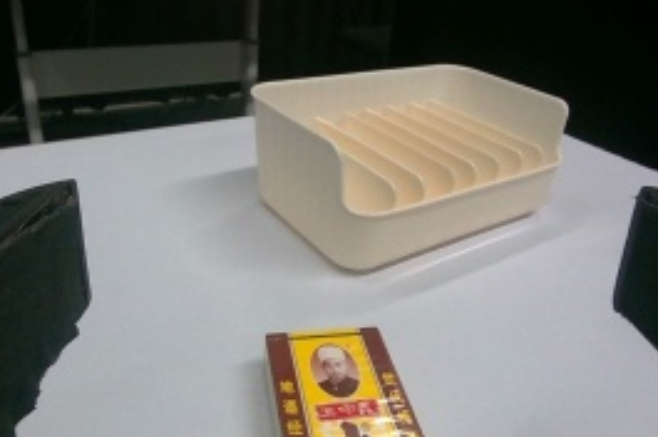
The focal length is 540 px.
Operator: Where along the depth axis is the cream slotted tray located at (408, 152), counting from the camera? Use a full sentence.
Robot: The cream slotted tray located at (408, 152) is at a depth of 40.1 centimetres.
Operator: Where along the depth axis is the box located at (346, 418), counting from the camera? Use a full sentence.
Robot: The box located at (346, 418) is at a depth of 22.8 centimetres.
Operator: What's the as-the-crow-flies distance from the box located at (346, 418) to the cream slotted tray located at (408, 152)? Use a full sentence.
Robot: In the real scene, the box located at (346, 418) and the cream slotted tray located at (408, 152) are separated by 22.1 centimetres, point to point.
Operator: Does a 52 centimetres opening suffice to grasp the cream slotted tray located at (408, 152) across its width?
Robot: Yes.
